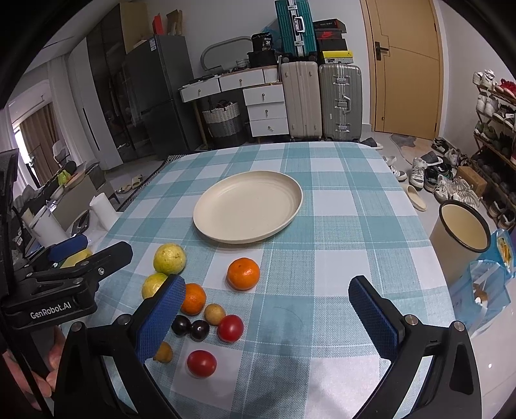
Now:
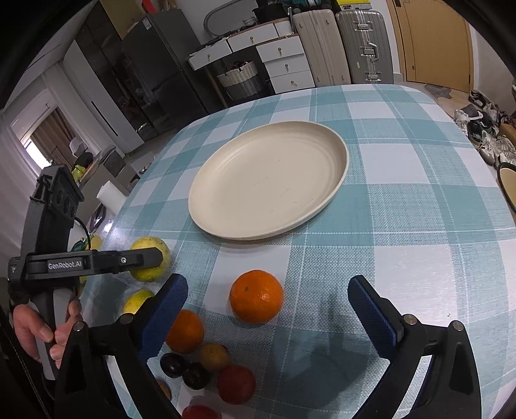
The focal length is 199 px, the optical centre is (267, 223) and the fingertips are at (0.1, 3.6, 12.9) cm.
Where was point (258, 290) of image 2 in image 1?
[247, 267]
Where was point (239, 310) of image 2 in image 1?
[234, 279]
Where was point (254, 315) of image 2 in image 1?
[243, 283]
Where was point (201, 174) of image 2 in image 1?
[201, 200]
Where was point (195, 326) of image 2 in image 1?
[203, 292]
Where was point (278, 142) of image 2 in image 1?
[257, 185]
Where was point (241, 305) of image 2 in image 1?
[236, 276]
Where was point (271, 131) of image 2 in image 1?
[253, 177]
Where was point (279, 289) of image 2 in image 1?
[258, 268]
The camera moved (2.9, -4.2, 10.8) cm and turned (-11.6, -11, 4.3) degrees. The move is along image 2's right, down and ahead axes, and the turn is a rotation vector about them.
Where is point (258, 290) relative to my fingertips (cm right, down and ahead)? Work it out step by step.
Match in image 1: (247, 267)
Lens distortion: small
Corrected for the turn = (247, 267) rotated by (11.6, 11, -4.3) degrees = (287, 226)
Disparity in y = 226 − 290 = -64 px
Pixels from centre = 226 − 223 = 3 px
Depth = (focal length × move down − pixels from centre × move ahead) ÷ disparity = (199 × (-4.2) − 3 × 10.8) ÷ (-64) = (-835.8 − 32.4) ÷ (-64) = -868.2 ÷ (-64) = 13.6 cm
Right of the camera ≈ -0.6 cm
Down from the camera ≈ 4.8 cm
Offset = (right, down, depth) − fingertips = (-0.6, 4.8, 13.6) − (0.1, 3.6, 12.9) = (-0.7, 1.2, 0.7) cm
Between the fingers? maybe
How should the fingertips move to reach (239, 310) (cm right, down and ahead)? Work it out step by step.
Match in image 1: (234, 279)
Lens distortion: small
Corrected for the turn = (234, 279) rotated by (11.6, 11, -4.3) degrees = (276, 238)
Disparity in y = 238 − 310 = -72 px
Pixels from centre = 238 − 223 = 15 px
Depth = (focal length × move down − pixels from centre × move ahead) ÷ disparity = (199 × (-4.2) − 15 × 10.8) ÷ (-72) = (-835.8 − 162) ÷ (-72) = -997.8 ÷ (-72) = 13.9 cm
Right of the camera ≈ -2.2 cm
Down from the camera ≈ 6.6 cm
Offset = (right, down, depth) − fingertips = (-2.2, 6.6, 13.9) − (0.1, 3.6, 12.9) = (-2.3, 3.0, 1.0) cm
Between the fingers? no
